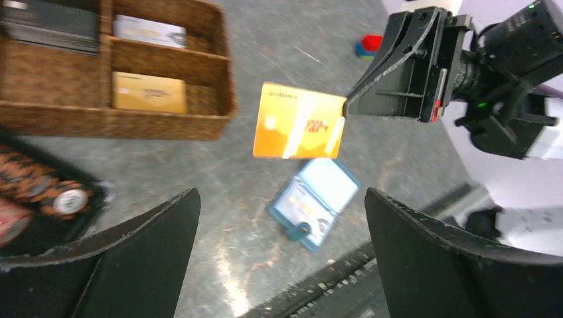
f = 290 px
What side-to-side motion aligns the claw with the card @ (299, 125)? right 1.3 cm
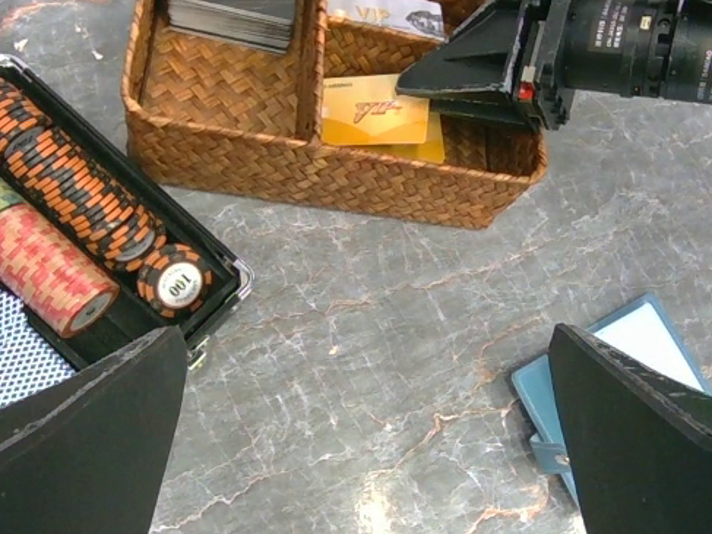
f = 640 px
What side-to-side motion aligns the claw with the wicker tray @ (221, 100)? left 10.3 cm
